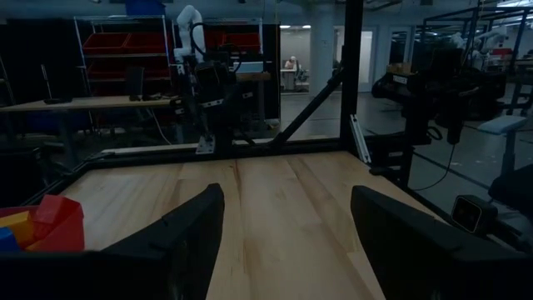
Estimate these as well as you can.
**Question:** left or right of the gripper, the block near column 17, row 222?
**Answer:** left

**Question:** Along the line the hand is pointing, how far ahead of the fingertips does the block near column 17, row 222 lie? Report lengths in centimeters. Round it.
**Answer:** around 20 cm

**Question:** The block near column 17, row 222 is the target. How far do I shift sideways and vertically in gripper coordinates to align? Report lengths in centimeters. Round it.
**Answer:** left 34 cm; down 15 cm

